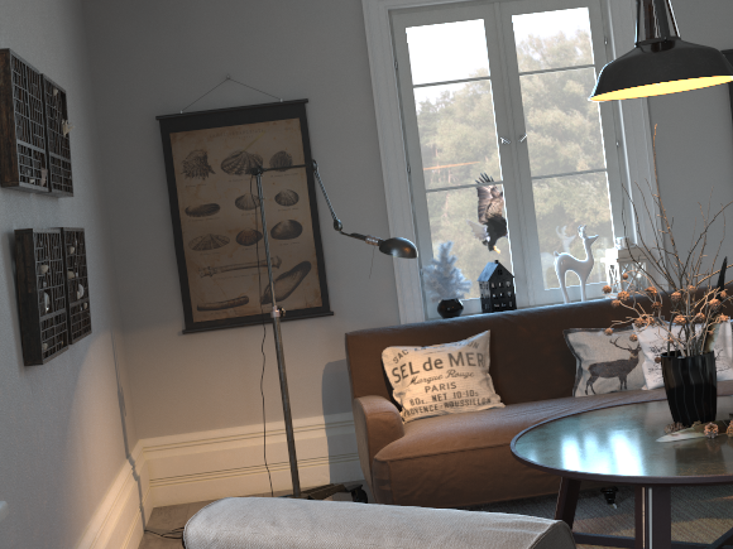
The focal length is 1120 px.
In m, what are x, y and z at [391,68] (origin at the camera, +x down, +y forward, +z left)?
(-1.08, 5.85, -0.13)

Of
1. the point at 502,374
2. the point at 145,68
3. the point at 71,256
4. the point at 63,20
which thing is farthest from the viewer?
the point at 145,68

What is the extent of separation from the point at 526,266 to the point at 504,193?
0.41 metres

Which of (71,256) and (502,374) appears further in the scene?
(502,374)

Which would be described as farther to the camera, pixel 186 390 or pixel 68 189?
pixel 186 390

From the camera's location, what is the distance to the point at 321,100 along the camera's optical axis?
5831mm

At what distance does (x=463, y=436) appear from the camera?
184 inches

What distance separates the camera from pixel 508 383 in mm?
5301

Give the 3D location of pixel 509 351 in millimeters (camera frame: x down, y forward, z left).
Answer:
(362, 5324, -673)

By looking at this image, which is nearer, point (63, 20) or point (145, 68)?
point (63, 20)

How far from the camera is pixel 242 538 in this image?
7.15ft

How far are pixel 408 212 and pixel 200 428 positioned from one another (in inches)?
61.8

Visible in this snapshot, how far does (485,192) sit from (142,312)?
75.4 inches

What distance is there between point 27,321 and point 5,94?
683 millimetres

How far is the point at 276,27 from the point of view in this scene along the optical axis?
579 cm

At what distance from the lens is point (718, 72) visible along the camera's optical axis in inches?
144

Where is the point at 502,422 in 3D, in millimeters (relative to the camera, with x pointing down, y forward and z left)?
(618, 4738, -566)

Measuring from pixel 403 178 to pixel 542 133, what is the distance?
0.79 metres

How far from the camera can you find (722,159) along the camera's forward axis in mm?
6053

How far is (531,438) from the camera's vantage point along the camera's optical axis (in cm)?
409

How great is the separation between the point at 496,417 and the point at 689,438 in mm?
1148

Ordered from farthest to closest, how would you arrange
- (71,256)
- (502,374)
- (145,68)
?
(145,68) > (502,374) > (71,256)

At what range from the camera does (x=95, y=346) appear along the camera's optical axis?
15.6 feet
